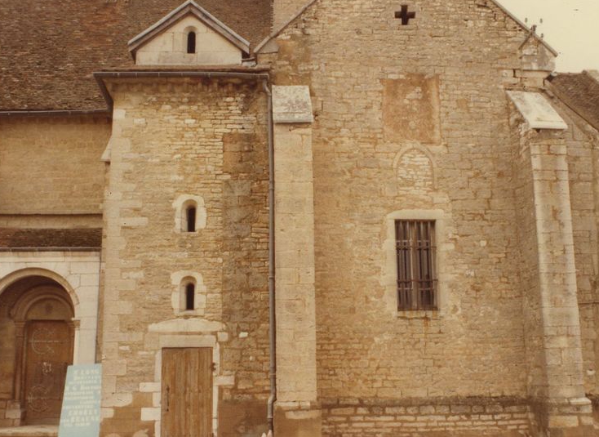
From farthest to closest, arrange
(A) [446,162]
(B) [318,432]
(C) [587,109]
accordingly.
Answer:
(C) [587,109], (A) [446,162], (B) [318,432]

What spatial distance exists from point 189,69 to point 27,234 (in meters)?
5.08

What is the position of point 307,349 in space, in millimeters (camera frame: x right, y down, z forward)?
(124, 2071, 10464)

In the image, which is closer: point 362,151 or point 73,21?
point 362,151

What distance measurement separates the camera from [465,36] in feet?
41.2

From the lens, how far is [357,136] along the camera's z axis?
39.8 ft

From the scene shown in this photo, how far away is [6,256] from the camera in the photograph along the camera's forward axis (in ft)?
43.5

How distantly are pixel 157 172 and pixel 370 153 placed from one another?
3.91 metres

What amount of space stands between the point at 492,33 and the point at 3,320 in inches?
450

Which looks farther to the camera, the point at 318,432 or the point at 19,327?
the point at 19,327

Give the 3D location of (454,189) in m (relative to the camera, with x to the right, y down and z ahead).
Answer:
(2.86, -0.52, 12.09)

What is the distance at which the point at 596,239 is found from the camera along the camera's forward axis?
11992 mm

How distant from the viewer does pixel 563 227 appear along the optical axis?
1106 centimetres

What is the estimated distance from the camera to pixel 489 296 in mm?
11692

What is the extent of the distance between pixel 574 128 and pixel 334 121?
4.51 metres

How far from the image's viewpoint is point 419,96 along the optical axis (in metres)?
12.3

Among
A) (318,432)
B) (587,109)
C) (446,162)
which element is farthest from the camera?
(587,109)

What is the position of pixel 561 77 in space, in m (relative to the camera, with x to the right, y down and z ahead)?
(7.65, -4.13, 19.22)

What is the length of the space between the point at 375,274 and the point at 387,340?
1.17m

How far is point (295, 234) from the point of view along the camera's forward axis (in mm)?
10815

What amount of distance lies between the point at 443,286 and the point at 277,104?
4327 mm

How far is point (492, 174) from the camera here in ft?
39.9

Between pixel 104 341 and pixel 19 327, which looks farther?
pixel 19 327
